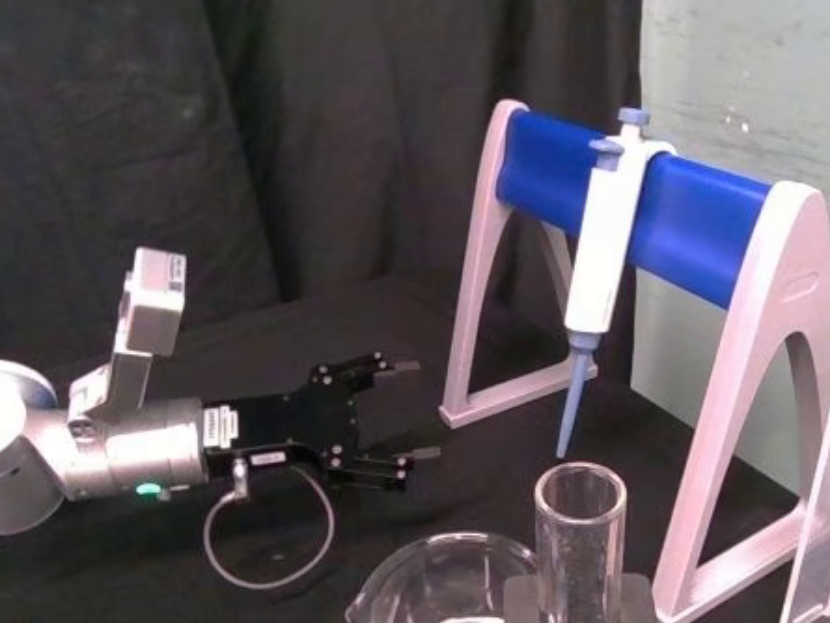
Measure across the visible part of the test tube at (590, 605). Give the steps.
Real size ≈ 1.5 cm
Endpoints: (539, 605), (620, 605)
Size in the image = 620 - 539 = 81 px
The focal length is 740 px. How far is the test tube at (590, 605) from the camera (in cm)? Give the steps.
Depth = focal length · real size / size in the image = 740 · 1.5 / 81 = 13.7 cm
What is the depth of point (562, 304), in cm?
70.1
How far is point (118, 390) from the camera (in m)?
0.407
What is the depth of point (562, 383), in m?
0.732
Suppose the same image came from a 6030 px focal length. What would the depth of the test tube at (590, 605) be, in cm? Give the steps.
Depth = focal length · real size / size in the image = 6030 · 1.5 / 81 = 111.7 cm
